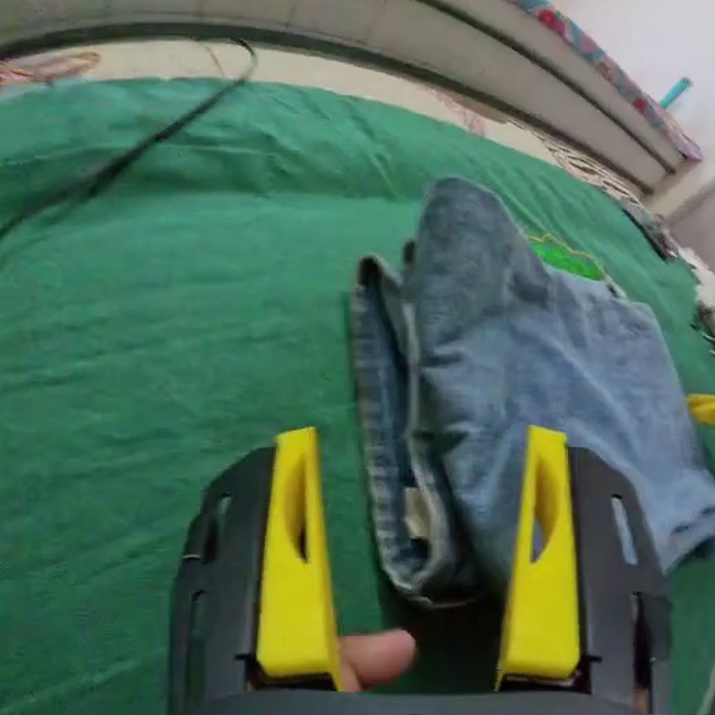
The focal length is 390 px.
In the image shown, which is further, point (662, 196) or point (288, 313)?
point (662, 196)

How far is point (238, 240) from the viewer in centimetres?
32.7

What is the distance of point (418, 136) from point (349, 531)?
547mm

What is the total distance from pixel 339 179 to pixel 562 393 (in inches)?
13.00

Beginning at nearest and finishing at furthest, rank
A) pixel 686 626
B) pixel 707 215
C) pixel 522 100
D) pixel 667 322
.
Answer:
pixel 686 626 → pixel 667 322 → pixel 522 100 → pixel 707 215

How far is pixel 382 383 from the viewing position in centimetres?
26.8

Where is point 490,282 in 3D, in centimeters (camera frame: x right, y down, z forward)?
(8.5, -5.2, 24.7)

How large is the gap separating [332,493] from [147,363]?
0.14 metres

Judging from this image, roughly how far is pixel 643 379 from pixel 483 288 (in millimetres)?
292

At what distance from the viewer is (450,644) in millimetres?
186

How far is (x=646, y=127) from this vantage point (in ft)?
5.94

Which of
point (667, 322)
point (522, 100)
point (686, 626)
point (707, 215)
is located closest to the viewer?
point (686, 626)

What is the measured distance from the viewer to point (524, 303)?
0.29 meters

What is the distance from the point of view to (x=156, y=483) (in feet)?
0.63

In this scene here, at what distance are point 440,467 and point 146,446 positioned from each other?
6.62 inches

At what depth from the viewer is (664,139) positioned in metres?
1.93

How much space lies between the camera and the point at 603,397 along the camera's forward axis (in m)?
0.30

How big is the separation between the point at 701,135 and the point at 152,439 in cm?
371.2

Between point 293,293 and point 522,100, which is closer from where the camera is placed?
point 293,293

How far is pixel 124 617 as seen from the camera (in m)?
0.15

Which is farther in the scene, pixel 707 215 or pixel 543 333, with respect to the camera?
pixel 707 215

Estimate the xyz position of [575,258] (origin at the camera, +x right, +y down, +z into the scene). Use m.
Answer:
(0.340, -0.173, 0.562)

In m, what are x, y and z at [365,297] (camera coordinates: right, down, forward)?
(0.006, -0.047, 0.307)
